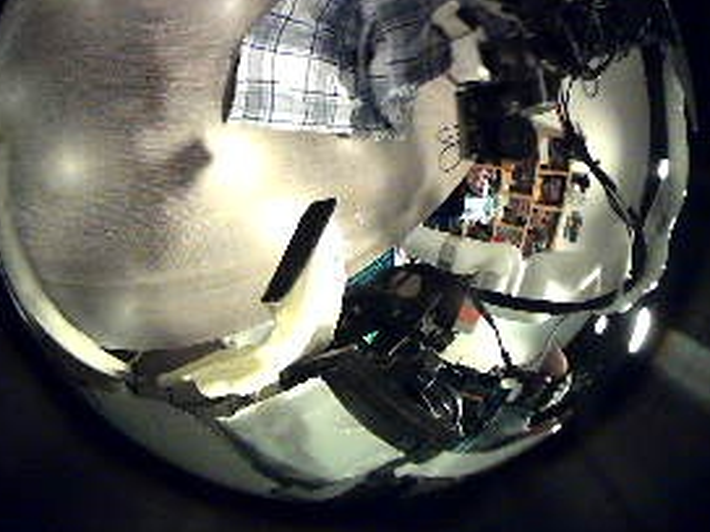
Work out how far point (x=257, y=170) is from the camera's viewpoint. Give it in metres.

0.152

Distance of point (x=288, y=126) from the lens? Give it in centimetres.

12.9

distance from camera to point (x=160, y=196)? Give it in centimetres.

11.1

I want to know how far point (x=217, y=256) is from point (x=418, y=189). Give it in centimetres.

36.3

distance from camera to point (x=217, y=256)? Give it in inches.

6.8

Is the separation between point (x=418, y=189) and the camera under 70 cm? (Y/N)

Y

